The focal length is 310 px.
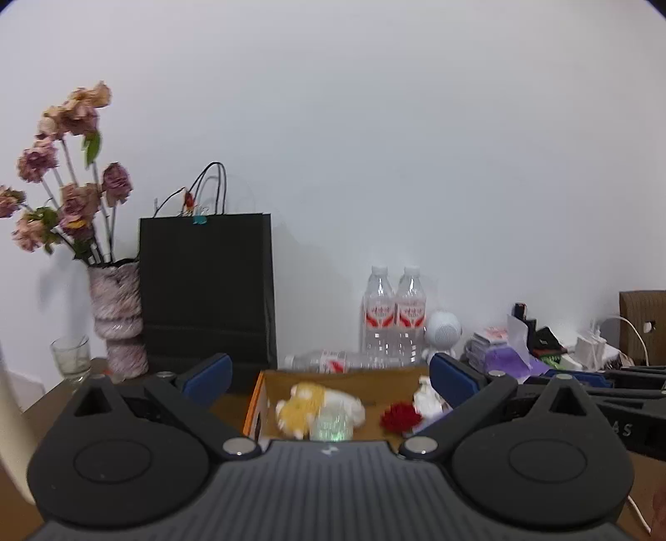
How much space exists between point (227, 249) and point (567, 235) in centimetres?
83.3

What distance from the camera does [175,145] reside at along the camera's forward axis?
569 millimetres

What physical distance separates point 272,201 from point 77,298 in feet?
1.92

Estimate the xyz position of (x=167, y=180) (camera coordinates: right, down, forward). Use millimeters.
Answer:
(-354, -213, 581)

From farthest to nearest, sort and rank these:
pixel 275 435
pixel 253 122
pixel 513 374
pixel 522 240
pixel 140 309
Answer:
1. pixel 522 240
2. pixel 253 122
3. pixel 140 309
4. pixel 513 374
5. pixel 275 435

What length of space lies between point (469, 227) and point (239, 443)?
0.68 metres

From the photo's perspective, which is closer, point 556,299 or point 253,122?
point 253,122

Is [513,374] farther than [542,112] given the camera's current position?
No

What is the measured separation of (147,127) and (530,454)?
78.3 centimetres

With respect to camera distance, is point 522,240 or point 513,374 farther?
point 522,240

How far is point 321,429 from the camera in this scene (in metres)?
0.37

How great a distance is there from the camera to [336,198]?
24.12 inches

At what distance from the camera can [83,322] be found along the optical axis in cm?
62.1

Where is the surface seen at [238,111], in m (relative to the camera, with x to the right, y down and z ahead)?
(-0.197, -0.353, 0.566)

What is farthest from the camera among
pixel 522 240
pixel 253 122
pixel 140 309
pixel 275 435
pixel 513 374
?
pixel 522 240

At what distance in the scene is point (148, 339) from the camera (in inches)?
20.50

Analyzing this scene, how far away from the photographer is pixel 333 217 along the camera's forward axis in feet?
2.03

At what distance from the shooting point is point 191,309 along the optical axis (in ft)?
1.70

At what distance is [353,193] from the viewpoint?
2.011ft

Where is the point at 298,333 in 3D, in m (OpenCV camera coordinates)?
(-0.072, 0.115, 0.658)

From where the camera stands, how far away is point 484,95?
585 mm

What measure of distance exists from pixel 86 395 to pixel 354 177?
23.77 inches

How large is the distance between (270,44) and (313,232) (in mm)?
450
